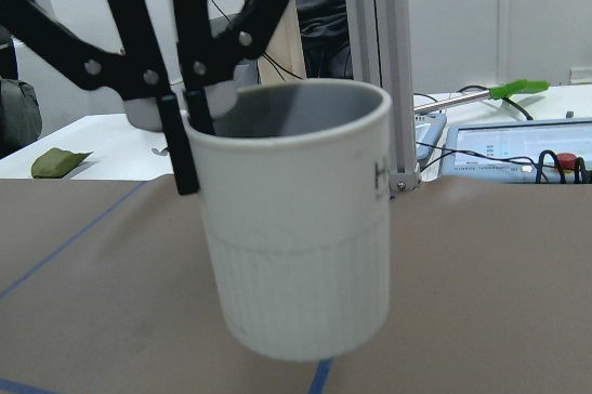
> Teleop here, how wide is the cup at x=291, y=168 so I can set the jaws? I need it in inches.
Approximately 3.4 inches
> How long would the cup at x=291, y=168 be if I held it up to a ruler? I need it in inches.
Approximately 5.5 inches
